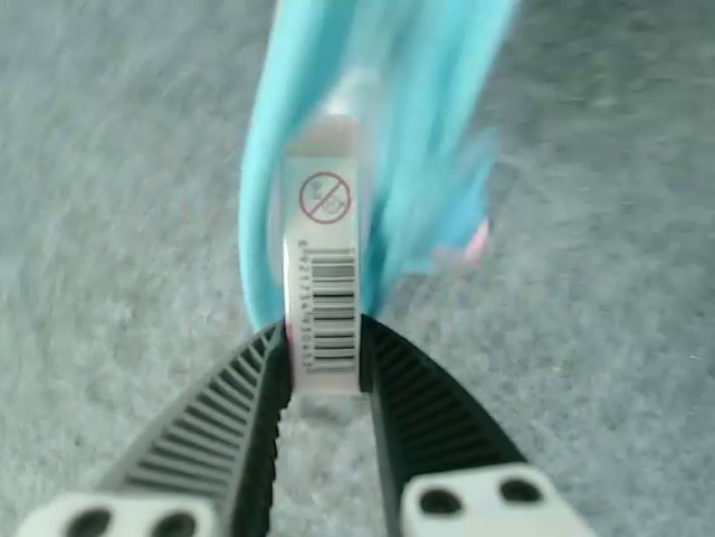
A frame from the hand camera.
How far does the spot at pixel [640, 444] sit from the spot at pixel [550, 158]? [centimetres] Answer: ~12.4 cm
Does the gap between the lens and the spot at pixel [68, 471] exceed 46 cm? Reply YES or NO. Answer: NO
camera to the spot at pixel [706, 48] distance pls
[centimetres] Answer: Maybe 19.5 cm.
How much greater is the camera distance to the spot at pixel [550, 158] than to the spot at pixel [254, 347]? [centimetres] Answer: 9.3 cm.
